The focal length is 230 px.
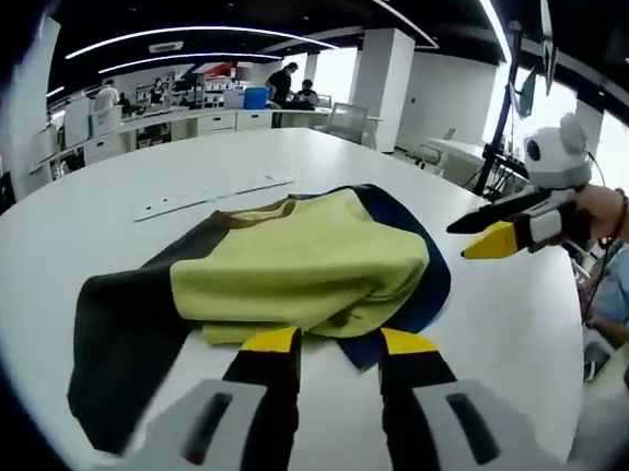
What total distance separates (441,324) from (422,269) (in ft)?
0.203

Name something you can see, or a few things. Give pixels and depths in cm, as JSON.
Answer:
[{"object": "big white table", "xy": [501, 306], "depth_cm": 19.2}, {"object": "garment", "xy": [293, 267], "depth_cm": 15.5}]

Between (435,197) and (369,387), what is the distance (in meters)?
0.436

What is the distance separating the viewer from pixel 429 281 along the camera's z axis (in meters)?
0.193

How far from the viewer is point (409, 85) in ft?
13.715

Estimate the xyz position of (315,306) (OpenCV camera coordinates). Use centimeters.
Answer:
(0.0, 4.8, 15.2)

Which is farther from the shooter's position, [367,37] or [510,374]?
[367,37]

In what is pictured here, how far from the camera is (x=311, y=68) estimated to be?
524.9 centimetres

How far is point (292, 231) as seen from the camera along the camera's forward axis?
240 mm

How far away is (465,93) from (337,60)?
3.220m

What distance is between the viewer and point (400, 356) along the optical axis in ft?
0.262

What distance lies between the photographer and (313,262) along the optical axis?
0.524 ft

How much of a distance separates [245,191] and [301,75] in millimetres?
6939

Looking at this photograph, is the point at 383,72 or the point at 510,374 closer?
the point at 510,374

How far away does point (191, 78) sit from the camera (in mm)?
3942

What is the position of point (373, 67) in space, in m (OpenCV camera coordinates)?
(1.052, -3.255, 3.477)

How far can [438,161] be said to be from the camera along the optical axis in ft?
8.348
